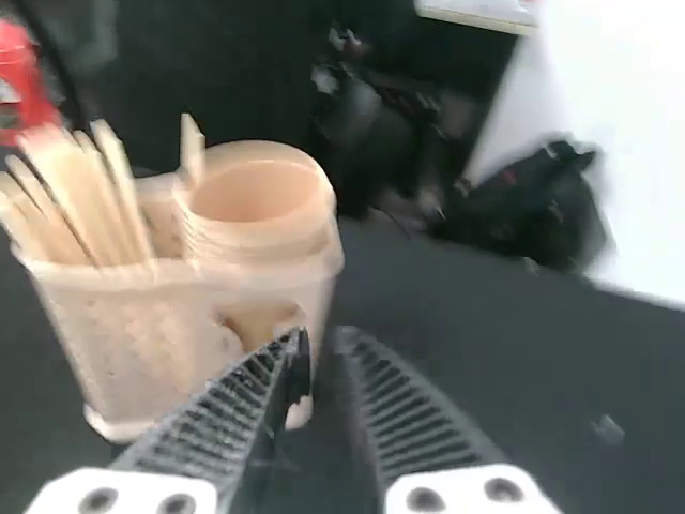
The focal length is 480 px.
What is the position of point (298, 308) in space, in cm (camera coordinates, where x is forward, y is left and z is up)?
(26.4, 3.0, -2.8)

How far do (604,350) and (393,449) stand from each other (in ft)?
1.264

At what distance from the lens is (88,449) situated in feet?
0.960

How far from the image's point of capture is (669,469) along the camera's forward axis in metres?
0.341

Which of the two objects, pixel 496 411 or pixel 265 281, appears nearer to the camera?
pixel 265 281

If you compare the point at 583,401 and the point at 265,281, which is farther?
the point at 583,401

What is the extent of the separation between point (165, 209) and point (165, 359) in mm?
88

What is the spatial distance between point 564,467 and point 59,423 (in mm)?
329

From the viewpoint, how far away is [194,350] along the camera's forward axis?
0.270m

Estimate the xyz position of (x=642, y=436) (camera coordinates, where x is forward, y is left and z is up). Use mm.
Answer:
(357, -214, -132)

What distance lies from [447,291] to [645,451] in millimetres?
186

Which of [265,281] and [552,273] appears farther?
[552,273]

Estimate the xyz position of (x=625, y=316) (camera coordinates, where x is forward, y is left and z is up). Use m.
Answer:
(0.441, -0.248, -0.054)

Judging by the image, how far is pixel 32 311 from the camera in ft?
1.156

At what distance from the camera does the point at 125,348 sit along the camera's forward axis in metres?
0.260

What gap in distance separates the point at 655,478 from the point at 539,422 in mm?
84

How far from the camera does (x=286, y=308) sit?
0.263 m

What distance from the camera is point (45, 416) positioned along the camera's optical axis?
301 millimetres

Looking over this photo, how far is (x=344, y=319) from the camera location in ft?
1.277

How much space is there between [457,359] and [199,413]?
1.018ft

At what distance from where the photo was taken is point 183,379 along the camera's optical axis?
28.7cm
